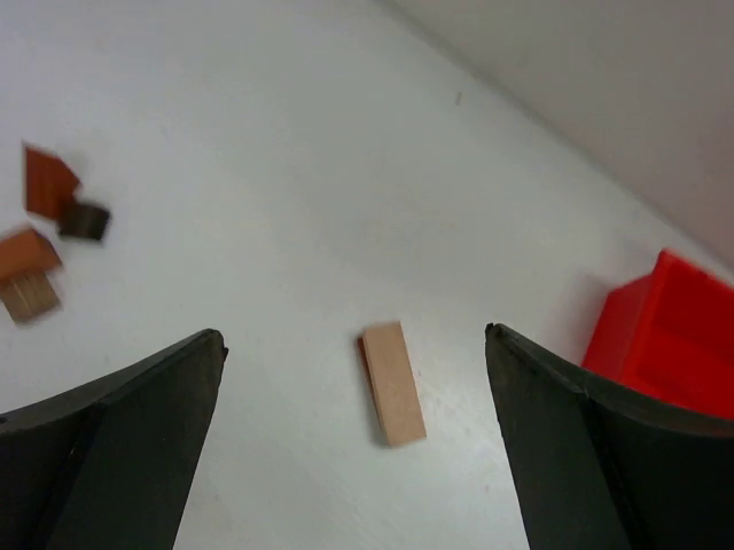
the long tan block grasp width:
3.2 cm
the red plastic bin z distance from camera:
40.4 cm
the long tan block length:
8.8 cm
